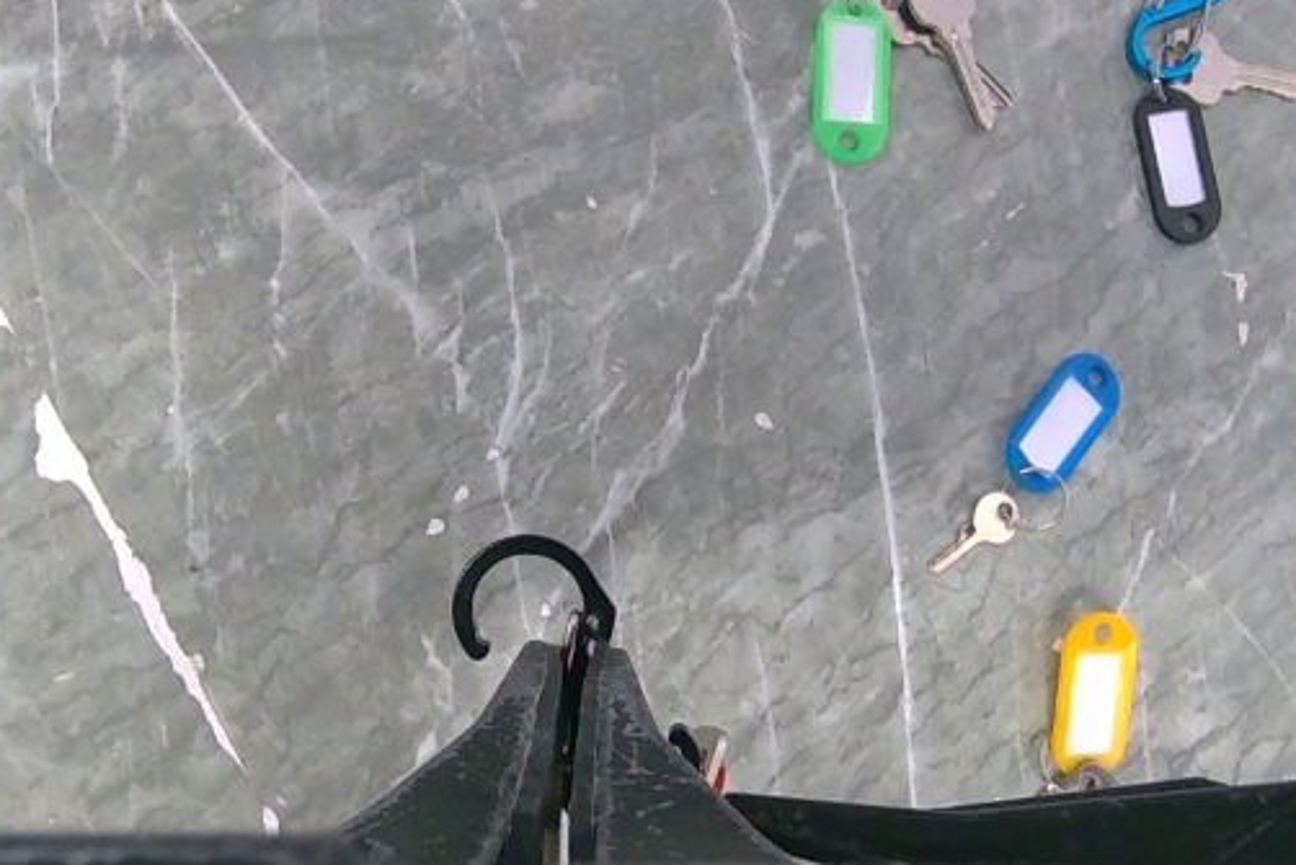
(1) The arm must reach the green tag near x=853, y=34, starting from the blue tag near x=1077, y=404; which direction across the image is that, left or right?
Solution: left
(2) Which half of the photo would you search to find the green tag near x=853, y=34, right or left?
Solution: right
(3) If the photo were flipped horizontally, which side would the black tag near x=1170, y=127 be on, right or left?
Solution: left
